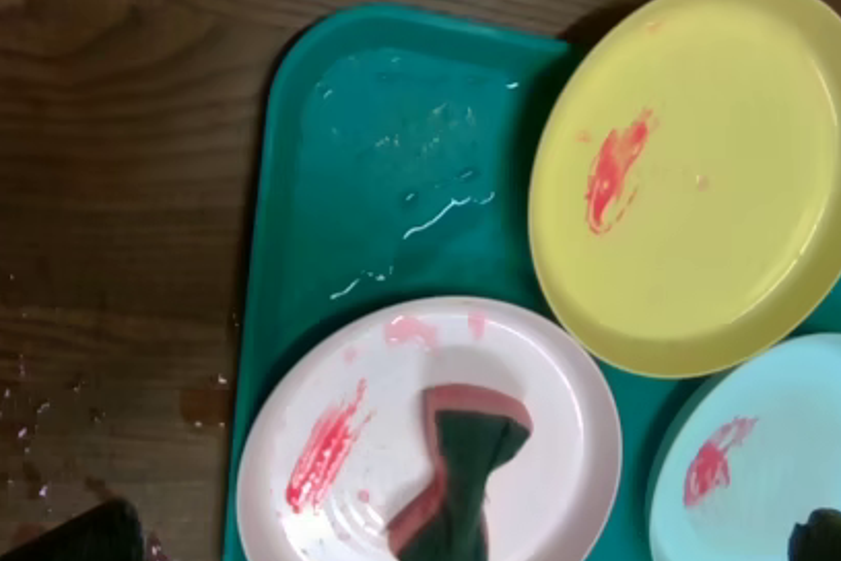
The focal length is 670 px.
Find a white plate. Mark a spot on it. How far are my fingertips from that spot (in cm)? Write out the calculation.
Where the fingertips would meet: pixel (463, 538), depth: about 9.5 cm
White plate: pixel (429, 343), depth: about 31.6 cm
Ahead = object depth - fingertip depth = 31.6 - 9.5 = 22.1 cm
Right of the fingertips: about -1.8 cm
Down from the fingertips: about -1.4 cm
Total distance = sqrt(ahead^2 + right^2 + down^2) = sqrt(22.1^2 + (-1.8)^2 + (-1.4)^2) = 22.2 cm
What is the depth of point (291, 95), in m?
0.267
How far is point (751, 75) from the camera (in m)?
0.307
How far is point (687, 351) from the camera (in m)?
0.348
